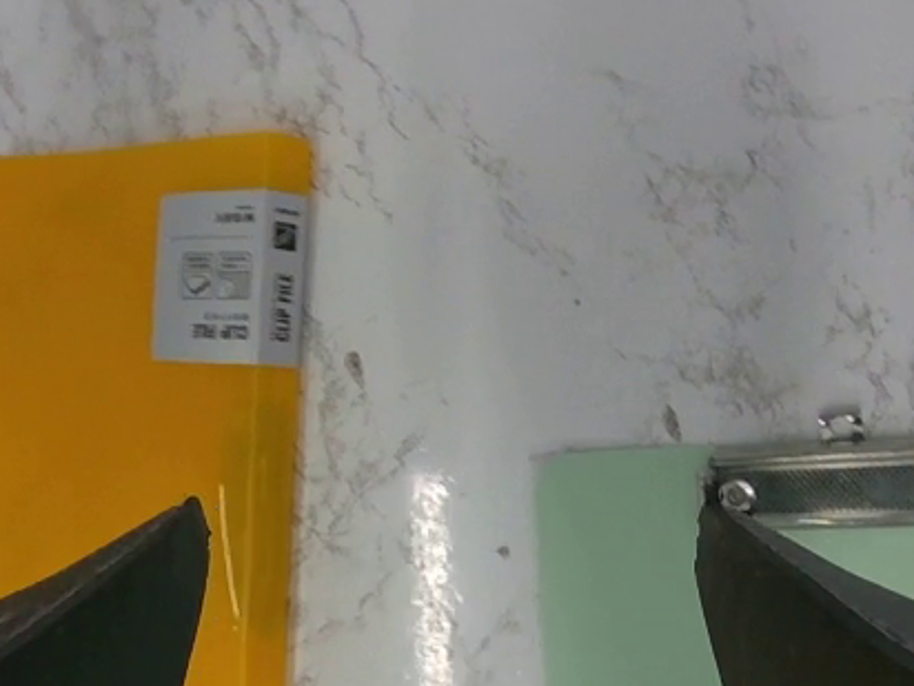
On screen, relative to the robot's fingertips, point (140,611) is lower.
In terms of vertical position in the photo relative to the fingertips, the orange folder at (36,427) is further up.
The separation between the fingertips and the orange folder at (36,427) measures 32.2 cm.
